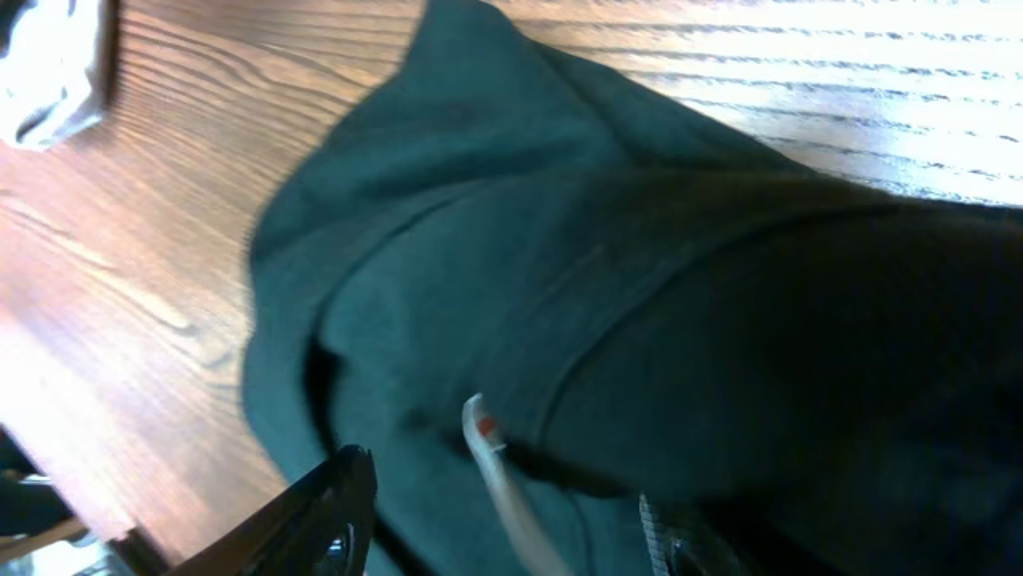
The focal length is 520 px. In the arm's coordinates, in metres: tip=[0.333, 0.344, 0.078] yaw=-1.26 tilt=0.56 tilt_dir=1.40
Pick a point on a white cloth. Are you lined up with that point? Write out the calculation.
White cloth: at (55, 58)
Going straight down, the gripper lands at: (637, 351)
Offset right in the image ≈ -0.321 m
Offset up in the image ≈ 0.122 m
Image right, in the arm's axes = (cos(yaw), sin(yaw)) = (cos(-1.26), sin(-1.26)) = (0.306, -0.952)
Image up, in the arm's axes = (-sin(yaw), cos(yaw)) = (0.952, 0.306)
Move = offset right × image right + offset up × image up = -0.321 × (0.306, -0.952) + 0.122 × (0.952, 0.306) = (0.018, 0.343) m
New position = tip + move = (0.333, 0.344) + (0.018, 0.343) = (0.351, 0.687) m
Length of the move = √(0.018² + 0.343²) = 0.343 m
Lined up (within 0.02 m)? 0.343 ≥ 0.02, so no
